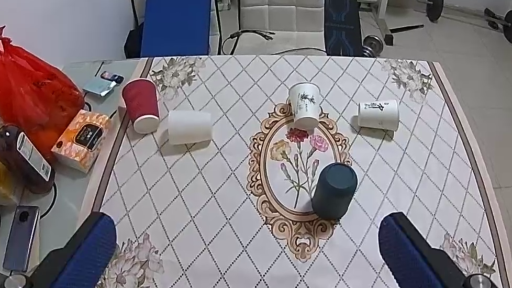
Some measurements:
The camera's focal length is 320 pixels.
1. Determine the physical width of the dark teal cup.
2.7 inches.
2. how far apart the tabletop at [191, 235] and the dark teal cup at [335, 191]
10.6 inches.
